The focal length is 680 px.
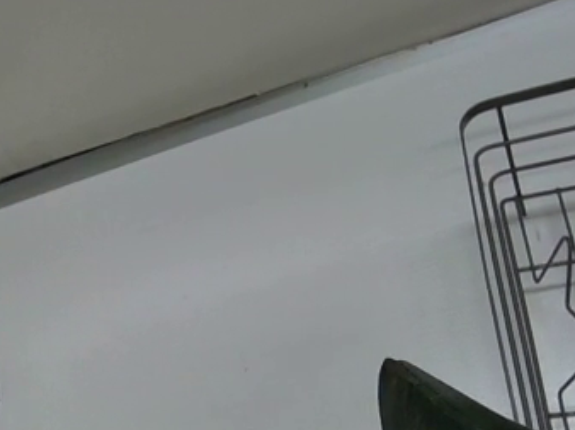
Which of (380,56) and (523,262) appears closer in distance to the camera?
(523,262)

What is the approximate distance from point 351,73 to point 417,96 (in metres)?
0.080

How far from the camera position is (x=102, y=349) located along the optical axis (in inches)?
23.44

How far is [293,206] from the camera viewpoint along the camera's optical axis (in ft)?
2.040

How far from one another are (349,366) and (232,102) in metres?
0.334

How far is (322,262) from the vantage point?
57.9cm

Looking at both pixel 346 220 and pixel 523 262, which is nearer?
pixel 523 262

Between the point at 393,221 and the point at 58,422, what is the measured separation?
341 millimetres

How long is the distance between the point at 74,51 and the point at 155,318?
0.901 ft

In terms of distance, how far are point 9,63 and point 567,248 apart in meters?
0.528

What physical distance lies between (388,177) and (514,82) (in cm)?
13.7

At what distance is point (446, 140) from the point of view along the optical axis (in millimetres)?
612

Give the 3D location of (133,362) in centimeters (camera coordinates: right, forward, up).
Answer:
(-13.6, 57.8, -13.1)

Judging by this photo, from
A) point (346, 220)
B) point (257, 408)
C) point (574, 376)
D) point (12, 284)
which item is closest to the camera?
point (574, 376)

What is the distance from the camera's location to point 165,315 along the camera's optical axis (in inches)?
23.49

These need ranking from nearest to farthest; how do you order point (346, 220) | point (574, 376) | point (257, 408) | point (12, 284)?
point (574, 376)
point (257, 408)
point (346, 220)
point (12, 284)

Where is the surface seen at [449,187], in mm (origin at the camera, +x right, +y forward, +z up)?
(133, 584, 21)

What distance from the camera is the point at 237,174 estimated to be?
665 mm

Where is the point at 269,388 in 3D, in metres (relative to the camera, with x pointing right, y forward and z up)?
(-0.014, 0.527, -0.138)

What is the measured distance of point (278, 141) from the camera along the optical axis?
2.206ft

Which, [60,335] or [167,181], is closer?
[60,335]

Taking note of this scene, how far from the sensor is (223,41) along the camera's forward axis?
675 mm

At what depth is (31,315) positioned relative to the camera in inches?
25.34
